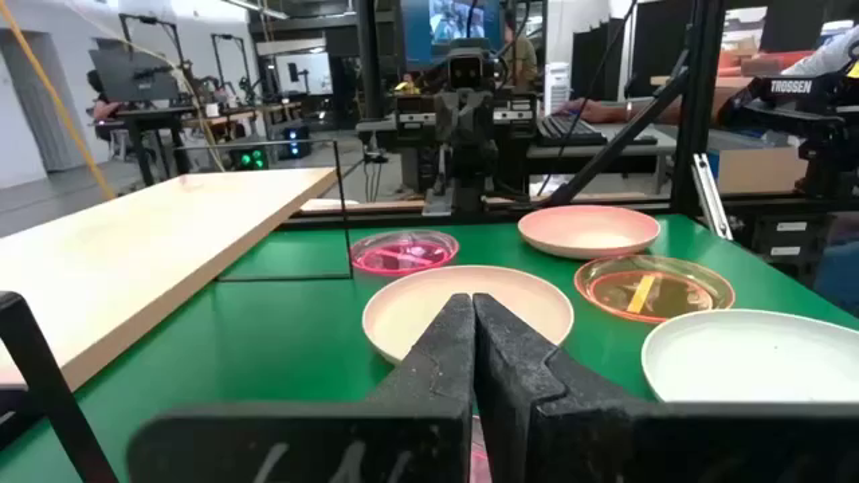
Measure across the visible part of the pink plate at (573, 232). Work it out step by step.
Physical size ~ 19.4 cm
Opposite edges: (520, 232), (659, 232)
Apparent size = 659 - 520 = 139 px
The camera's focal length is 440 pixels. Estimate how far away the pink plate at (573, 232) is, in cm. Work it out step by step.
Depth = focal length * physical size / apparent size = 440 * 19.4 / 139 = 61.4 cm
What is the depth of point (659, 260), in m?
0.54
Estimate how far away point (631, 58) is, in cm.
301.8
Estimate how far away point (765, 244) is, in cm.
76.8
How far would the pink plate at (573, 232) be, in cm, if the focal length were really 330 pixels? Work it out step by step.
Depth = focal length * physical size / apparent size = 330 * 19.4 / 139 = 46.1 cm
